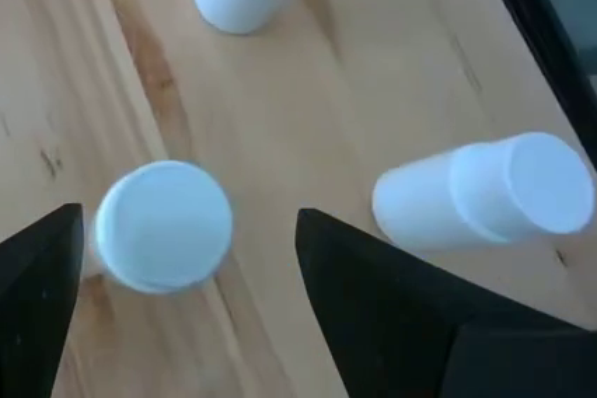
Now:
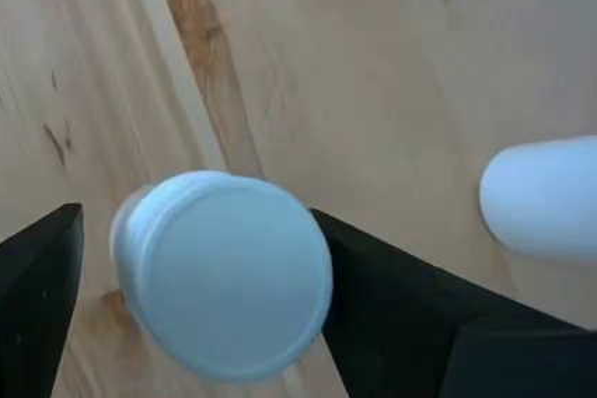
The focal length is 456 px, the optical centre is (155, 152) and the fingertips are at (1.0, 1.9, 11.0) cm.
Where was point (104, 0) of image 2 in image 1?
[86, 60]
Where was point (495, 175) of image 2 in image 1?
[385, 187]
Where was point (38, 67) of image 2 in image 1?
[36, 108]
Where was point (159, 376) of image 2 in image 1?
[127, 345]
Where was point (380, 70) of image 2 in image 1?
[293, 111]
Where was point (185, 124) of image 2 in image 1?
[147, 150]
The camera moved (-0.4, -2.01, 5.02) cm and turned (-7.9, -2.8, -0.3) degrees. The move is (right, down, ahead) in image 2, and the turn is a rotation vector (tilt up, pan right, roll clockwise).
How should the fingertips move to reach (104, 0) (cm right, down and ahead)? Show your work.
In image 1: (86, 60)
Lens distortion: small
With the camera's turn undone = (86, 60) rotated by (7.9, 2.8, 0.3) degrees = (107, -7)
Disparity in y = -7 - 0 = -7 px, too small to triangulate
Depth ≈ 16.0 cm
Right of the camera = (x - centre x) * depth / focal length = (104 - 155) * 16.0 / 456 = -1.8 cm
Down from the camera = (y - centre y) * depth / focal length = (0 - 152) * 16.0 / 456 = -5.3 cm
From the fingertips = (right, down, depth) - fingertips = (-1.8, -5.3, 16.0) - (1.0, 1.9, 11.0) = (-2.8, -7.2, 5.0) cm
Between the fingers? no
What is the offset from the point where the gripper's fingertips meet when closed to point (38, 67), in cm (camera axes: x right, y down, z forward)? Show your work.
In image 1: (36, 108)
Lens distortion: small
With the camera's turn undone = (36, 108) rotated by (7.9, 2.8, 0.3) degrees = (57, 44)
Disparity in y = 44 - 67 = -23 px
Pixels from centre = 44 - 152 = -108 px
Depth = (focal length * move down - pixels from centre * move ahead) / disparity = (456 * (-2.01) - (-108) * 5.02) / (-23) = (-916.56 - (-542.16)) / (-23) = -374.4 / (-23) = 16.3 cm
Right of the camera = (x - centre x) * depth / focal length = (38 - 155) * 16.3 / 456 = -4.2 cm
Down from the camera = (y - centre y) * depth / focal length = (67 - 152) * 16.3 / 456 = -3.0 cm
From the fingertips = (right, down, depth) - fingertips = (-4.2, -3.0, 16.3) - (1.0, 1.9, 11.0) = (-5.2, -4.9, 5.3) cm
Between the fingers? no
